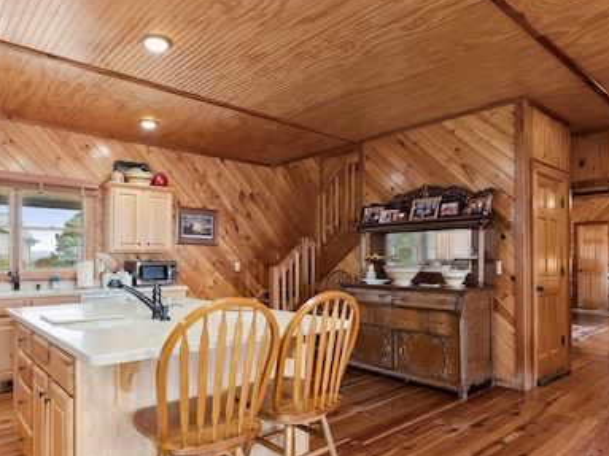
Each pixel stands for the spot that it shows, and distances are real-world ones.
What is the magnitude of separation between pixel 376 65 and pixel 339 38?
551mm

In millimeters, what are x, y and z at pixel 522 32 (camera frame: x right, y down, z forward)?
(1387, -1247, 3102)

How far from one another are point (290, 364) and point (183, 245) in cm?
363

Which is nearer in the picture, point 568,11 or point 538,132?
point 568,11

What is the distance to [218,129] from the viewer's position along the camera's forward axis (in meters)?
4.97

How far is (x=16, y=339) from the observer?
2.37 meters

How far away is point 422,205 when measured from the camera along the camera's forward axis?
480cm

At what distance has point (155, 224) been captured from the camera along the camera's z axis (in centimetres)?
508

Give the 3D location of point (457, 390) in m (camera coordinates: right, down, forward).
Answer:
(1.33, 1.45, 3.87)

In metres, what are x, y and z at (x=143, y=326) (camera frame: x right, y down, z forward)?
(-0.79, 0.48, 2.02)

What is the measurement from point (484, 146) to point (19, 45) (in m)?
4.08

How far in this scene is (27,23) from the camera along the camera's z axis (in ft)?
8.77

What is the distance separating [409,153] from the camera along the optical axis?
5.11 metres

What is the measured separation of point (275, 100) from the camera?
166 inches

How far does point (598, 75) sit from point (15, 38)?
439 cm

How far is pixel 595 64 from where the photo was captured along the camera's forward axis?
3652mm

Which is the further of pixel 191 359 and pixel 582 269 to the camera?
pixel 582 269

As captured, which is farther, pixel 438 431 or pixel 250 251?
pixel 250 251

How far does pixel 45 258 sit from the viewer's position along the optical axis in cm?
452

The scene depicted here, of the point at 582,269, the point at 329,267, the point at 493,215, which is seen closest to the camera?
the point at 493,215

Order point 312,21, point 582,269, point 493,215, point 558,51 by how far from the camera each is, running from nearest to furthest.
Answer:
point 312,21, point 558,51, point 493,215, point 582,269

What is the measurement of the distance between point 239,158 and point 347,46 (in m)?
3.29

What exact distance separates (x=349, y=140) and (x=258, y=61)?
2.39 metres
